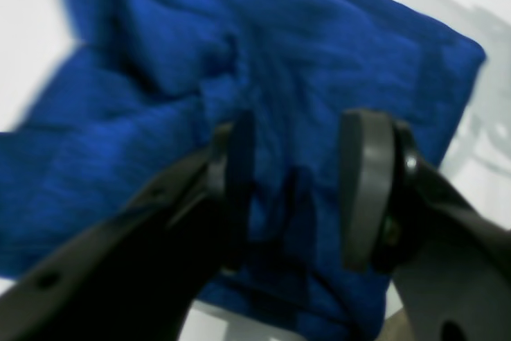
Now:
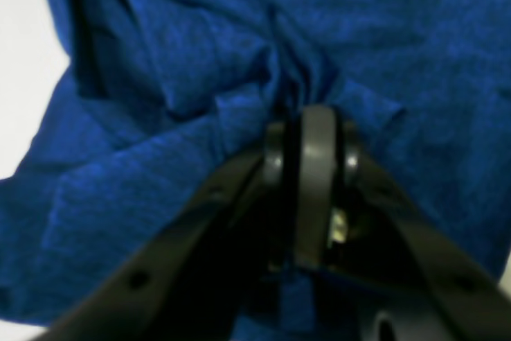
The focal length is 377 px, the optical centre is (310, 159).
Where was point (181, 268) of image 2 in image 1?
on the gripper
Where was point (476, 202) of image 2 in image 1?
hidden
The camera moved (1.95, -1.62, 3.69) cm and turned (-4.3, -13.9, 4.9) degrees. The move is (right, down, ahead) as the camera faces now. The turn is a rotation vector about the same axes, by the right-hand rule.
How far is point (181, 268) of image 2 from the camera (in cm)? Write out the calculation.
Same point in image 1: it moves with the camera, so can't triangulate
Depth by eye ≈ 6.5 cm
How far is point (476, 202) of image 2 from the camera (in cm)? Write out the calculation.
Same point in image 1: hidden, so can't triangulate
Depth by eye ≈ 14.1 cm
